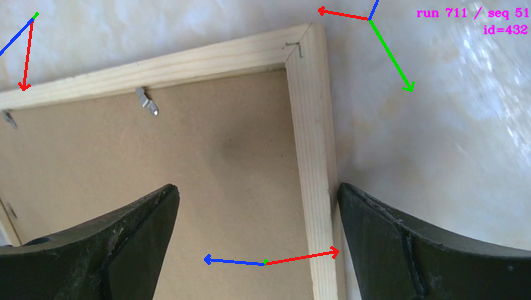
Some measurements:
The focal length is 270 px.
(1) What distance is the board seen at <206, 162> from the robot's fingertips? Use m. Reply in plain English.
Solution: 0.050 metres, roughly.
